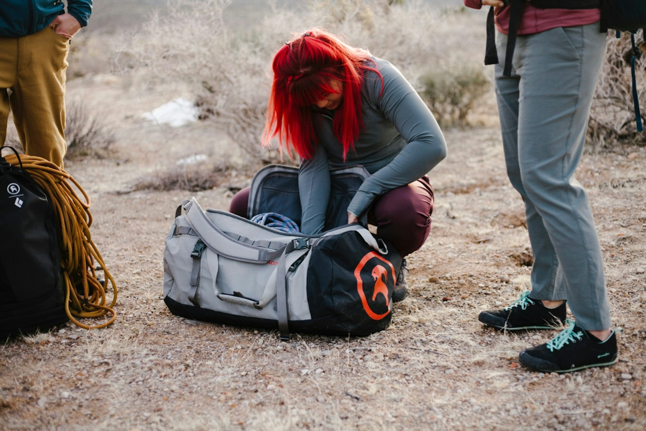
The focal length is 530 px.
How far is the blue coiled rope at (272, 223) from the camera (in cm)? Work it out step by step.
Endpoints: (251, 218), (300, 233)
Physical size: about 22.7 cm
Size in the image = sqrt((300 - 251)^2 + (233 - 218)^2) = 51 px
Distance = focal length * physical size / size in the image = 530 * 22.7 / 51 = 235.9 cm
